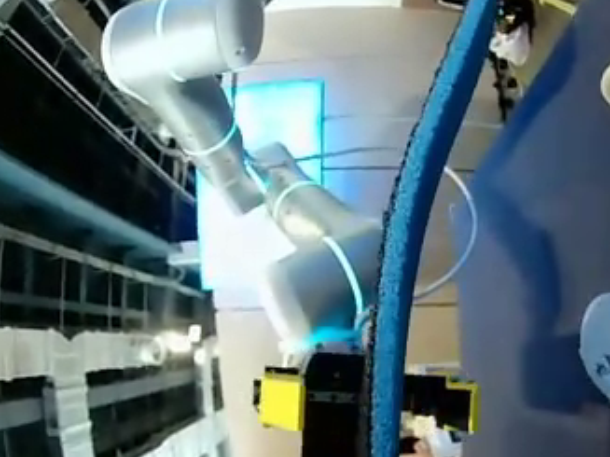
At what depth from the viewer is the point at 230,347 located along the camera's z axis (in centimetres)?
230.9

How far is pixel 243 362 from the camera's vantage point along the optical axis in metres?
2.293

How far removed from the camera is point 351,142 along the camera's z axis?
227.6 cm

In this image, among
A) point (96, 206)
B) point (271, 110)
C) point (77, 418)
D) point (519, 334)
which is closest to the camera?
point (519, 334)

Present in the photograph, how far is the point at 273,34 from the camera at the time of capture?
266.7 centimetres

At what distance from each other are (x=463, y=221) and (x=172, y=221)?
17.216ft

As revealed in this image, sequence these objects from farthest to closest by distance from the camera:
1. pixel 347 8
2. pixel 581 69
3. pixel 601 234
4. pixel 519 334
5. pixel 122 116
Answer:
1. pixel 122 116
2. pixel 347 8
3. pixel 519 334
4. pixel 581 69
5. pixel 601 234

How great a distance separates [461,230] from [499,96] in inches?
75.97

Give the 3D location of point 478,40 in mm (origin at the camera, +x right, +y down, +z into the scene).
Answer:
(34, -44, 74)

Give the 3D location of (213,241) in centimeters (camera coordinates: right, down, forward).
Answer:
(-46.3, 5.1, 196.8)

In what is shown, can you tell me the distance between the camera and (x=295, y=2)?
284.3 cm

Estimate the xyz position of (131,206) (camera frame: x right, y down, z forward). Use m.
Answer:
(-2.259, -0.389, 4.805)

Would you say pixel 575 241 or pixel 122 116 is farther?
pixel 122 116

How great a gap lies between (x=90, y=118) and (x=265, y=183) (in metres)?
4.576

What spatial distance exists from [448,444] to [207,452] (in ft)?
17.706

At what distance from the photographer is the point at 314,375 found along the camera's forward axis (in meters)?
0.250

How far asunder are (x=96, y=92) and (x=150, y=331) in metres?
3.299

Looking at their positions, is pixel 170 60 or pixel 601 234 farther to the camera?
pixel 170 60

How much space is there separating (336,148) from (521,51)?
1290mm

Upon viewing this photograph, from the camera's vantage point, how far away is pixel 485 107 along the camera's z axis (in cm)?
233.0

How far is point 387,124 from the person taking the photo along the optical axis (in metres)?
2.304

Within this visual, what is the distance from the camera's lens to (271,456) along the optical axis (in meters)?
2.227

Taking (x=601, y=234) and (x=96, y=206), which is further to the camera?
(x=96, y=206)
